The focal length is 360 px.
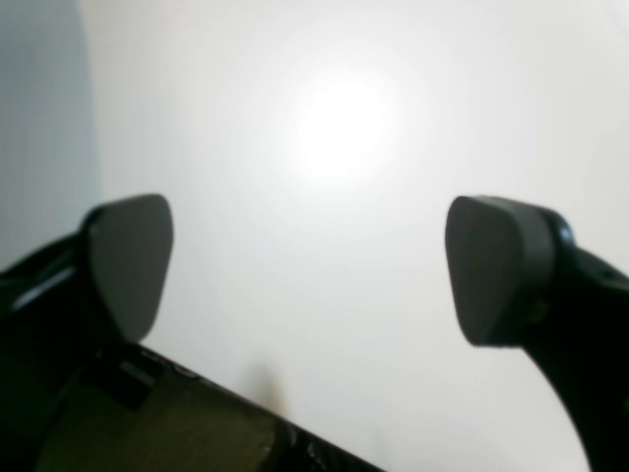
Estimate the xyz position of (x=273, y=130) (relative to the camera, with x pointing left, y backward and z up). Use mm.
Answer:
(28, -241, 71)

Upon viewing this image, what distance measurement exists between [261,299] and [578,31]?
358mm

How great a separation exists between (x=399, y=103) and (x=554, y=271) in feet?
0.75

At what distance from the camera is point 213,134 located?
0.23 meters

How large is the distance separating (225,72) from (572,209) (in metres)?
0.28

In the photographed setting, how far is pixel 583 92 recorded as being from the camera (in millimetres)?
304

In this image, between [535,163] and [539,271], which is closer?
[539,271]

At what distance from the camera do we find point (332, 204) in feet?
0.80

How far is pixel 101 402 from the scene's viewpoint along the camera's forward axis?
0.85 m

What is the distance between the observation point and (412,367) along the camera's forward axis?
0.24 metres

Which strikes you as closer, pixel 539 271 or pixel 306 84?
pixel 539 271

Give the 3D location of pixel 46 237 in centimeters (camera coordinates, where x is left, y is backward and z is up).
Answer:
(15.4, -20.2, -0.1)

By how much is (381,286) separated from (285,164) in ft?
0.34

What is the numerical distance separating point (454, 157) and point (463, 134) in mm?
21

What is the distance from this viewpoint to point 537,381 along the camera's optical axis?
0.25 meters

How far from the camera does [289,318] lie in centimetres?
22.5

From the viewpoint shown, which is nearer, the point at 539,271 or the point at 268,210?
the point at 539,271

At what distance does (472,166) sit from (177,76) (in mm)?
218

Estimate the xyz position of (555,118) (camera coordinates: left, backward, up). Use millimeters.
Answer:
(-199, -293, 96)

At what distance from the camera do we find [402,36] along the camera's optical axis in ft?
0.90

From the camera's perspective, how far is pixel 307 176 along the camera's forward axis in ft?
0.79
